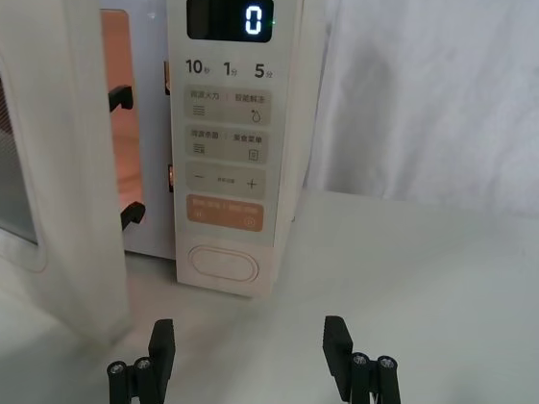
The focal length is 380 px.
please estimate depth for the keypad strip
a: 25.7 cm
b: 12.8 cm
c: 104.1 cm
d: 51.7 cm
-> a
Whats the length of the orange key
a: 5.8 cm
b: 9.7 cm
-> a
i need the depth for the orange key
a: 28.1 cm
b: 280.1 cm
c: 60.4 cm
d: 130.1 cm
-> a
